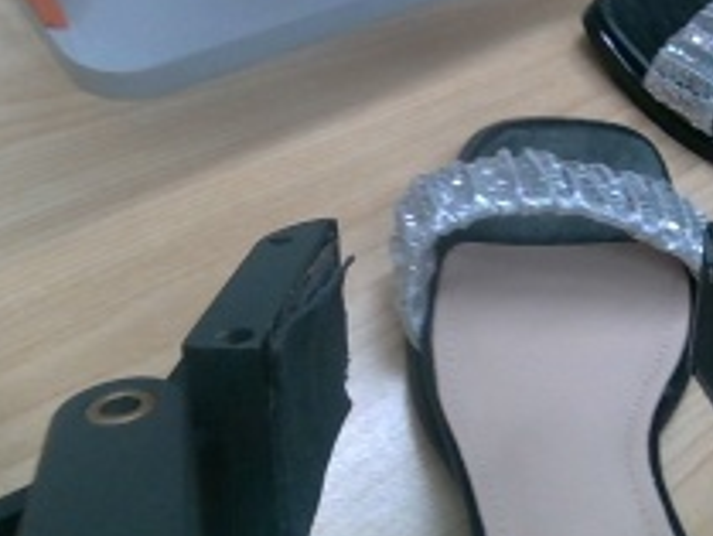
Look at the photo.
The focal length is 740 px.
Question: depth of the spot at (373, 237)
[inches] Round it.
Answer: about 9 inches

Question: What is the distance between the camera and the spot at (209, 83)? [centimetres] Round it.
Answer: about 27 centimetres

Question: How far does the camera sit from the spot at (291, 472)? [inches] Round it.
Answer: about 3 inches

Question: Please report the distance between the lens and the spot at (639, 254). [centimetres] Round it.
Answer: about 22 centimetres

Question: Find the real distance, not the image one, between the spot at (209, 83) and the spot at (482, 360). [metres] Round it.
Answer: about 0.14 metres

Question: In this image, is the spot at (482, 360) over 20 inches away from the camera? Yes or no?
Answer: no

